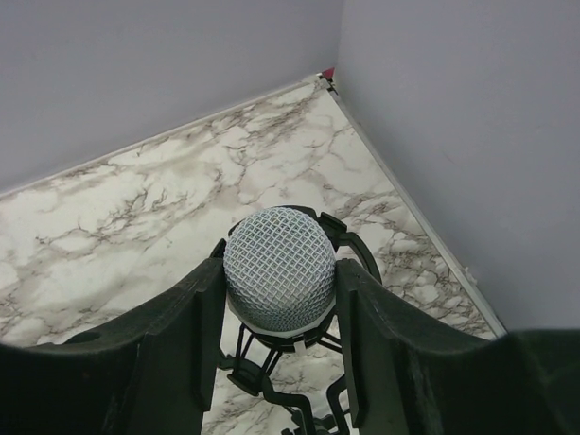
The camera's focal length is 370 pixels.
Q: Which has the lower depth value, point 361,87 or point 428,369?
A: Between point 361,87 and point 428,369, the one that comes first in depth is point 428,369.
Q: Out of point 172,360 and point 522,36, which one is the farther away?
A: From the camera's viewpoint, the farther of point 172,360 and point 522,36 is point 522,36.
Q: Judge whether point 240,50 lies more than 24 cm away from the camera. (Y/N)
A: Y
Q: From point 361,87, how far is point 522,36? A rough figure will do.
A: Between point 361,87 and point 522,36, the distance is 28 cm.
